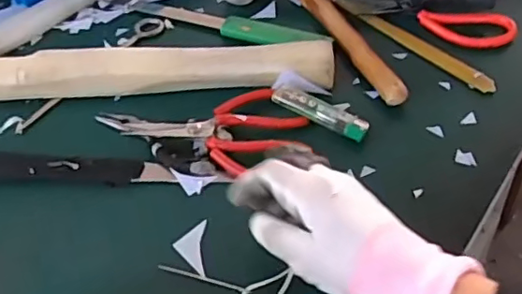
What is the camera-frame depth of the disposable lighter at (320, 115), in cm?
49.9
